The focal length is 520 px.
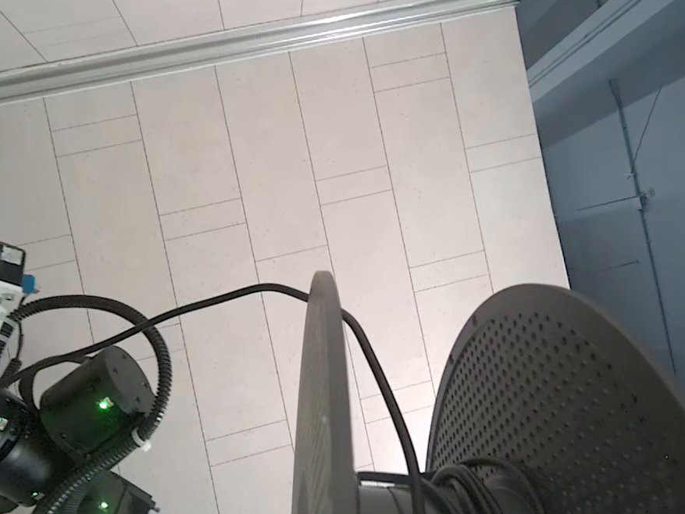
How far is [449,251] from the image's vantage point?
877 millimetres

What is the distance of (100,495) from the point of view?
39.1cm

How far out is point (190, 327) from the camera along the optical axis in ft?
2.655

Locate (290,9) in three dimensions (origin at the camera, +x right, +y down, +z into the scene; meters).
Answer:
(-0.081, -0.346, 0.794)

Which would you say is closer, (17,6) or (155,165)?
(17,6)

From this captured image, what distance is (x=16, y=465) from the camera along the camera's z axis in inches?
13.90

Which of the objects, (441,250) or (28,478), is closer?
(28,478)

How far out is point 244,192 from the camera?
0.831 m

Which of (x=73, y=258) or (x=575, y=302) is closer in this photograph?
(x=575, y=302)

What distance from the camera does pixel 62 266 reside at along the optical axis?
30.90 inches

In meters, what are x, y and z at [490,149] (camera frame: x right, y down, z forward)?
(0.246, -0.165, 0.894)

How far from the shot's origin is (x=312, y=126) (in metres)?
0.851

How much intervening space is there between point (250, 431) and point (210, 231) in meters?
0.301

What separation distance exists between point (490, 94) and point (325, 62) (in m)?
0.283

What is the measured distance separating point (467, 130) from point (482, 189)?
96 millimetres

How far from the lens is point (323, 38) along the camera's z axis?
846 mm

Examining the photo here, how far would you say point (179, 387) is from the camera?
0.802 meters

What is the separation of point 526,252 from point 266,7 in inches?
21.81

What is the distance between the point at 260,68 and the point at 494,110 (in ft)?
1.295

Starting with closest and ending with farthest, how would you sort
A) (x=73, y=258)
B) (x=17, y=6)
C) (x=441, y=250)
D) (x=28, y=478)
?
(x=28, y=478) → (x=17, y=6) → (x=73, y=258) → (x=441, y=250)

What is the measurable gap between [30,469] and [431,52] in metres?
0.786

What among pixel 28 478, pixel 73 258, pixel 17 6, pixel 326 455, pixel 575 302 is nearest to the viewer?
pixel 326 455

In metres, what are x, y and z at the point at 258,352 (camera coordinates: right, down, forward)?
(-0.135, 0.145, 0.823)
